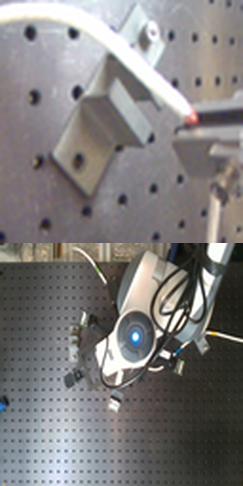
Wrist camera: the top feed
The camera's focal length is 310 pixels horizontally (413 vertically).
In this image, the depth of the slanted fixture at (105, 122) is roughly sixteen centimetres.
The distance from the camera to the spot at (1, 122) is fourteen centimetres.
Looking at the spot at (48, 161) and the spot at (155, 223), the one further back is the spot at (155, 223).
Between the spot at (164, 185) and the spot at (214, 37), the greater distance from the camera belongs to the spot at (214, 37).
As the crow flies, the slanted fixture at (105, 122) to the spot at (214, 37) is twelve centimetres.
Seen from the camera, the spot at (134, 173) lies at a depth of nineteen centimetres.
Measured from the camera, the spot at (10, 22) is thirteen centimetres away.
The actual distance between the spot at (48, 161) and the spot at (134, 173) is close to six centimetres.
